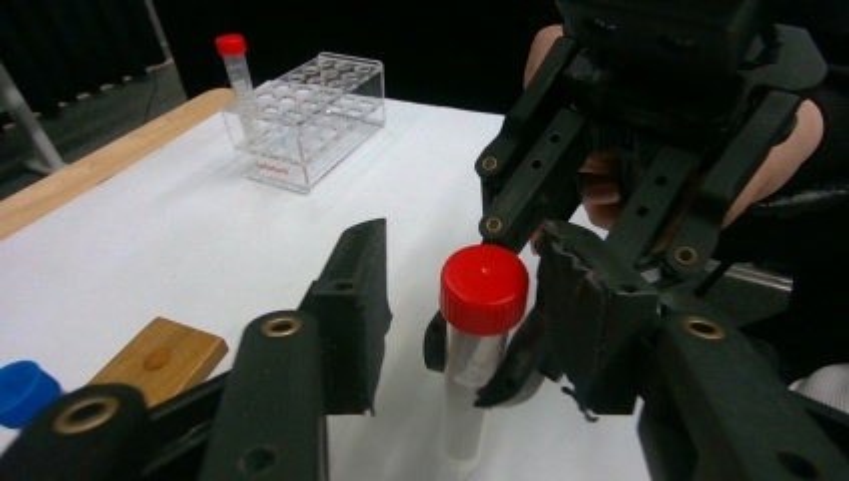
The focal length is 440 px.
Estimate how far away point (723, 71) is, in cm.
10.9
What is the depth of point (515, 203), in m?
0.14
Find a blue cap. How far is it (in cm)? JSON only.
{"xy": [31, 389], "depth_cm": 12.2}
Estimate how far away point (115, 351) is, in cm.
27.2
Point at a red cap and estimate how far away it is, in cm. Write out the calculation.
Position in the image: (485, 273)
Edge pixels: (484, 245), (484, 335)
Apparent size = 335 - 245 = 90 px
Actual size ~ 2.2 cm
Depth = focal length * actual size / apparent size = 440 * 2.2 / 90 = 10.8 cm
